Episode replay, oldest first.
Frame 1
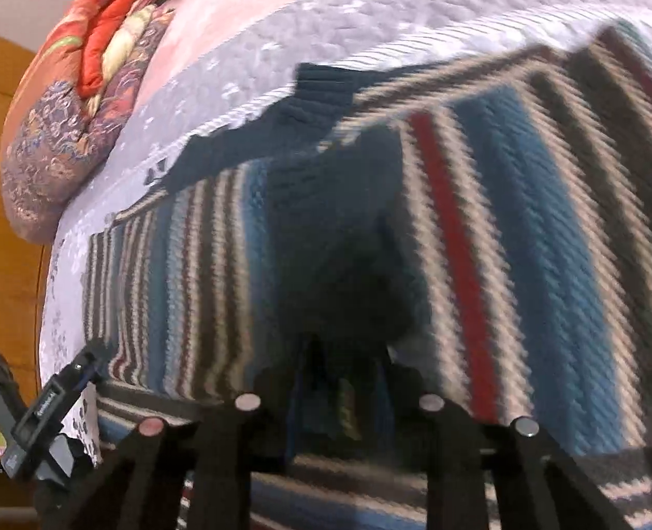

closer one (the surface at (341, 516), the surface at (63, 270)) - the surface at (341, 516)
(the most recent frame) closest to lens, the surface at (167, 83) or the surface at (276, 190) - the surface at (276, 190)
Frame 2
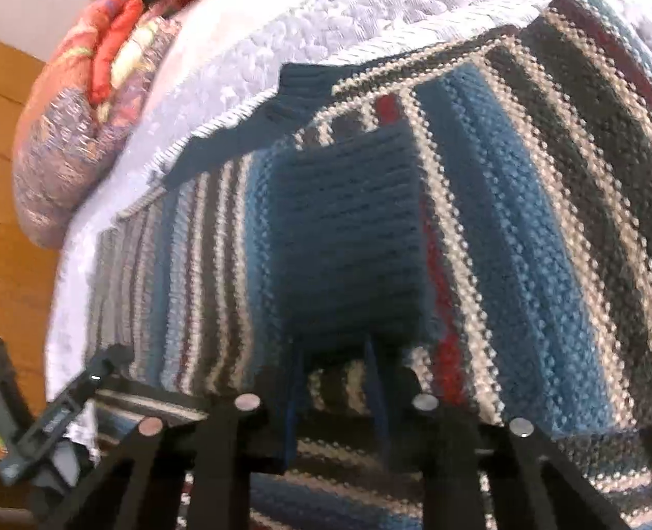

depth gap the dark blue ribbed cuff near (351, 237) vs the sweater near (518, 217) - 3 centimetres
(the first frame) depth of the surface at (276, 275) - 15 centimetres
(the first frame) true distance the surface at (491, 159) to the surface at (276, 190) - 11 centimetres
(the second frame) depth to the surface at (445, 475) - 5 centimetres
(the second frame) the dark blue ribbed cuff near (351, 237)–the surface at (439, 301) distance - 4 centimetres
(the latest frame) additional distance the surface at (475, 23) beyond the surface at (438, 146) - 2 centimetres
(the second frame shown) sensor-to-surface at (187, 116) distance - 32 centimetres
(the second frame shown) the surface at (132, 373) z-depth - 22 centimetres
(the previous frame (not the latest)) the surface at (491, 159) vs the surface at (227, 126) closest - the surface at (491, 159)
